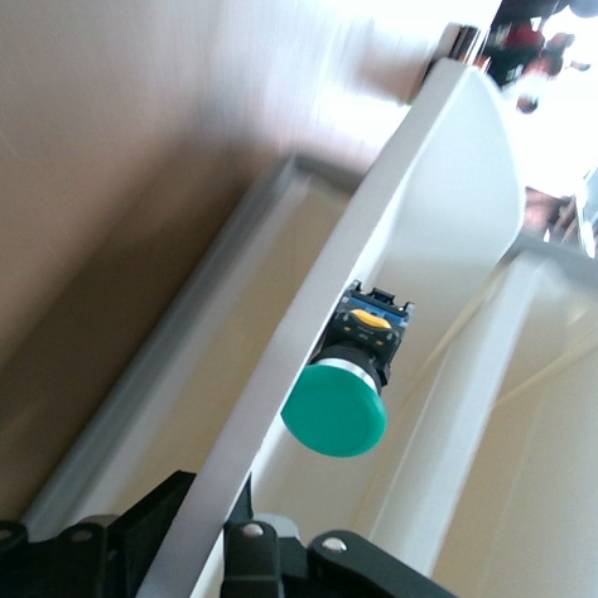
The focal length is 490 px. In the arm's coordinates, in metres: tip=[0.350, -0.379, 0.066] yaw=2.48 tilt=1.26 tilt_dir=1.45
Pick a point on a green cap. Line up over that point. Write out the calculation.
Green cap: pixel (336, 415)
Going straight down, the gripper lands at: (42, 387)
Gap right in the picture ≈ 0.043 m
Gap up in the picture ≈ 0.008 m (measured parallel to the ground, though from here the point appears below the landing spot)
Picture right, in the arm's axes = (cos(yaw), sin(yaw)) = (cos(2.48), sin(2.48)) = (-0.789, 0.614)
Picture up, in the arm's axes = (-sin(yaw), cos(yaw)) = (-0.614, -0.789)
Move = gap right * picture right + gap up * picture up = 0.043 * (-0.789, 0.614) + 0.008 * (-0.614, -0.789) = (-0.039, 0.020) m
New position = tip + move = (0.350, -0.379) + (-0.039, 0.020) = (0.311, -0.359) m
Length of the move = sqrt((-0.039)^2 + 0.020^2) = 0.044 m
Lined up before moving (within 0.02 m)? 0.044 >= 0.02, so no
